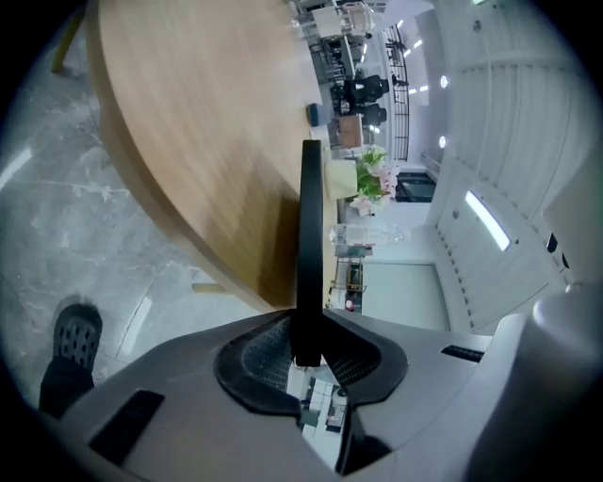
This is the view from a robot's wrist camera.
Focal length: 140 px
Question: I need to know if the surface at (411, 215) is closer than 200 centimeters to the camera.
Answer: Nope.

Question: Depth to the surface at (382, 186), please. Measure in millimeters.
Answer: About 305 millimeters.

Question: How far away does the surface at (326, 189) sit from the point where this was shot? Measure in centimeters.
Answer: About 33.1 centimeters.

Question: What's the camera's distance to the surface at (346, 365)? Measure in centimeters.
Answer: About 7.0 centimeters.

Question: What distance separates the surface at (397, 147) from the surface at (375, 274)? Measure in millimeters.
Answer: About 4632 millimeters.

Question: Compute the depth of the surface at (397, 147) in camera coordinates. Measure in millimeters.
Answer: About 4110 millimeters.

